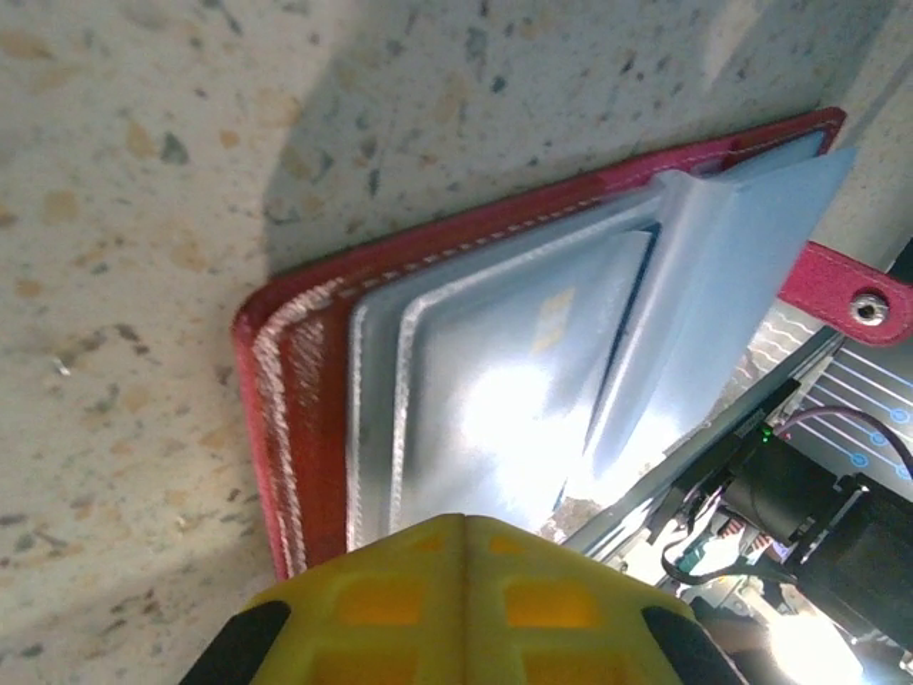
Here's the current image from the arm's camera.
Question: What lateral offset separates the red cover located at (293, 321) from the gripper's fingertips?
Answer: left by 1.8 cm

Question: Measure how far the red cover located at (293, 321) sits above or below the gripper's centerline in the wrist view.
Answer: up by 4.9 cm

